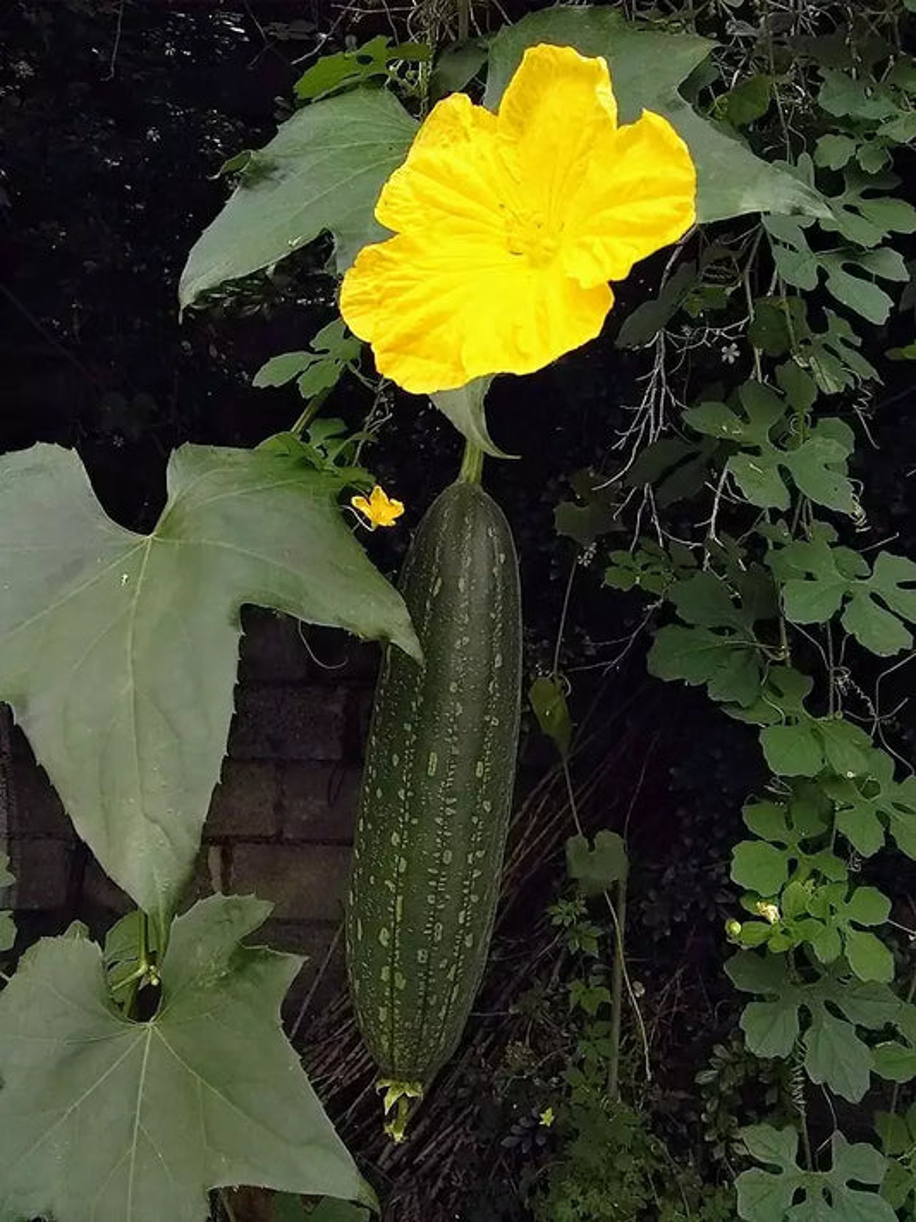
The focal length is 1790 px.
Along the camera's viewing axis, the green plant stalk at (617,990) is 953 millimeters out.
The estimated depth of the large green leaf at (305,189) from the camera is 594 millimeters.
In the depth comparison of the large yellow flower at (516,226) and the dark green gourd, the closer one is the large yellow flower.
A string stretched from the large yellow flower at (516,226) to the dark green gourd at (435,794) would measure 217 millimeters.
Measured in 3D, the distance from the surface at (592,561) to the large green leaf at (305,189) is 381 millimeters.
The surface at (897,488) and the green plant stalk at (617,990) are 302 millimeters apart.
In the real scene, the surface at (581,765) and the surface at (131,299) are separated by 371 millimeters, point to point.
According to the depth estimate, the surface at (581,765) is 1018 millimeters from the camera.
